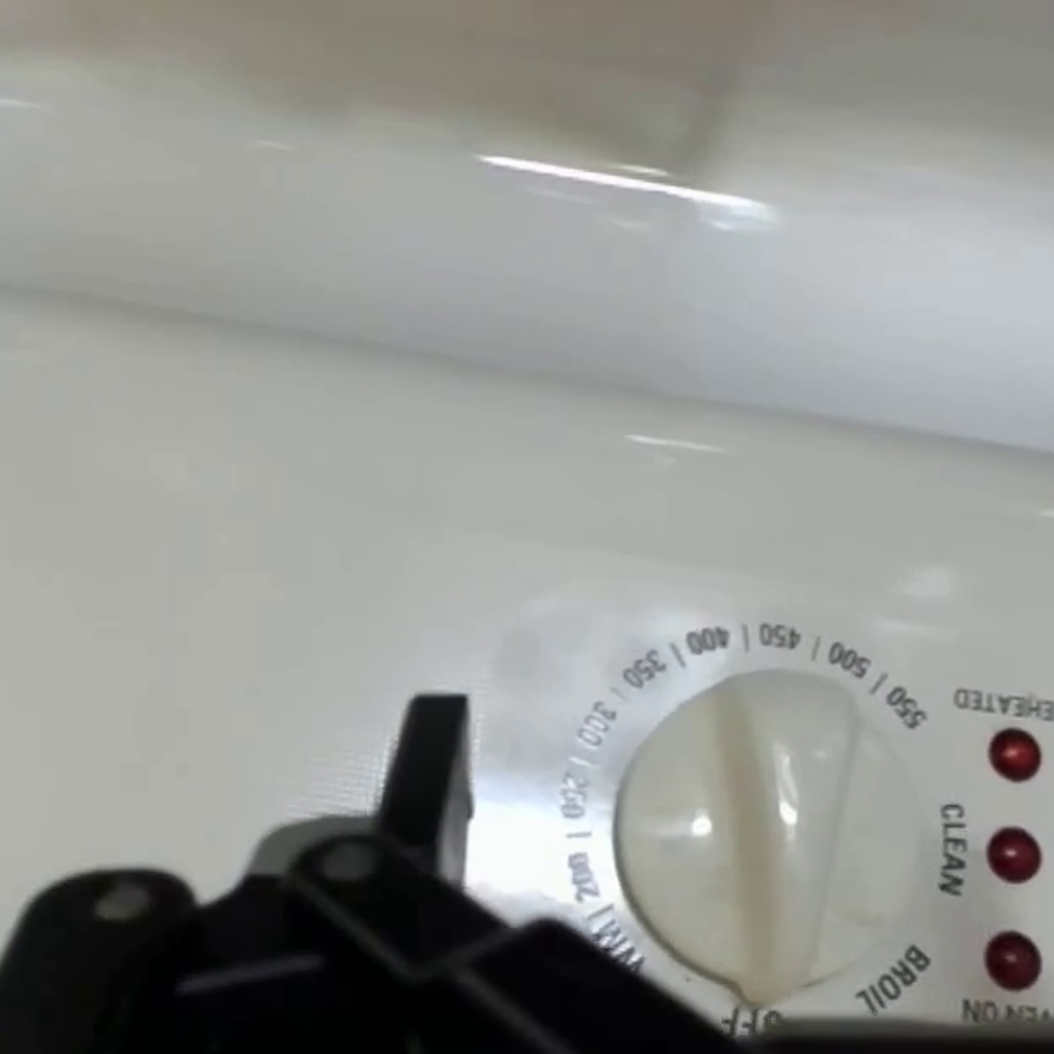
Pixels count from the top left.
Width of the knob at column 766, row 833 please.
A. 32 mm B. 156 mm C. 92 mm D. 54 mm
D. 54 mm
